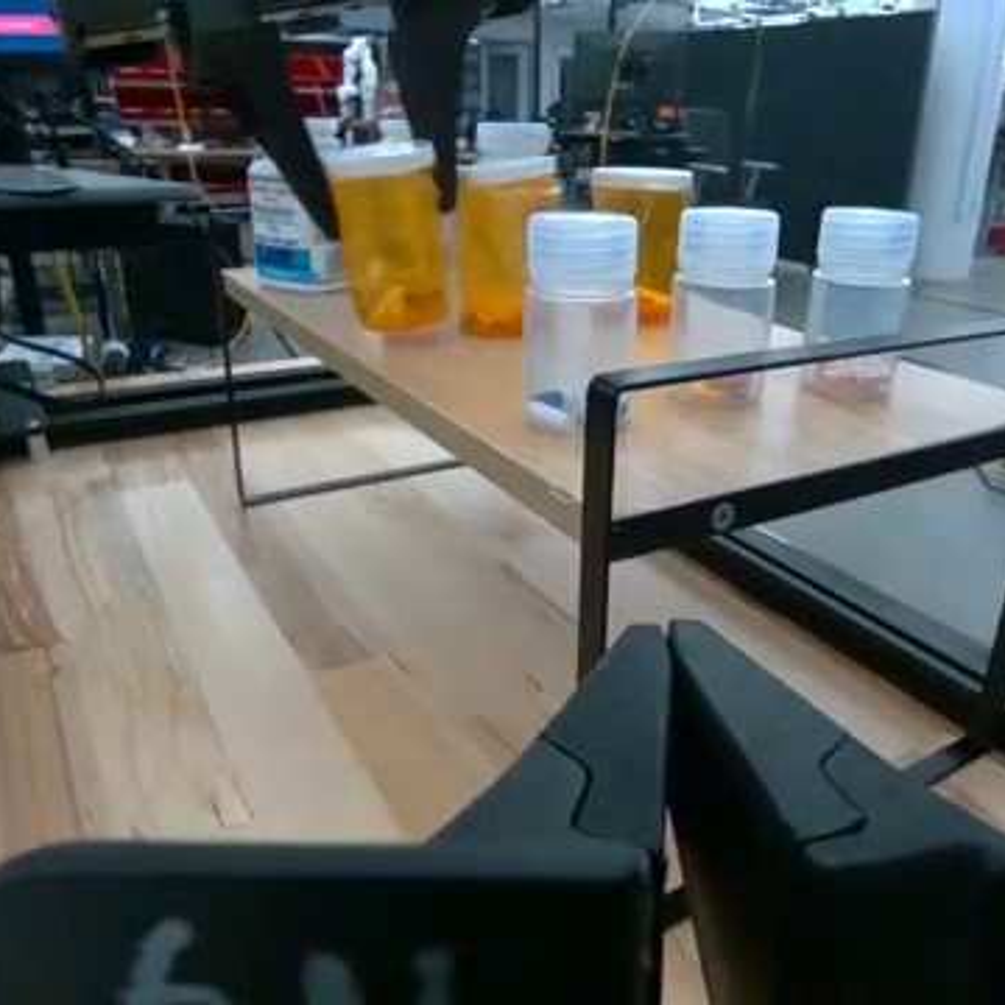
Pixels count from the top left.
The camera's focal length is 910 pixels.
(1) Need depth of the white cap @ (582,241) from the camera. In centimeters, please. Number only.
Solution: 25.9
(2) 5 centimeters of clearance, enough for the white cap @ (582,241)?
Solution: Yes.
